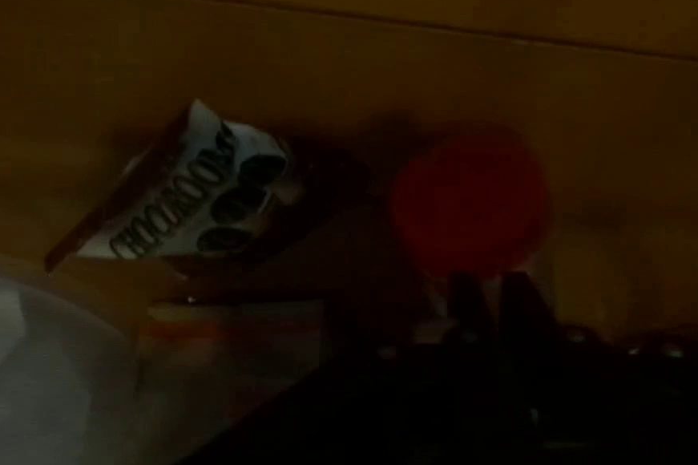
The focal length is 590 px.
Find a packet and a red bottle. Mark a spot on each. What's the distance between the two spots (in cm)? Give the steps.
Packet: pixel (215, 199), depth ≈ 19.8 cm
Red bottle: pixel (470, 192), depth ≈ 18.3 cm
Gap in the image plane ≈ 8.4 cm
Depth gap = 19.8 - 18.3 = 1.5 cm
Distance = √(gap in the image plane² + depth gap²) = √(8.4² + 1.5²) = 8.5 cm
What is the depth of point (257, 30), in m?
0.185
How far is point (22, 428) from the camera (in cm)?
26.4
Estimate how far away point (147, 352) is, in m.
0.286
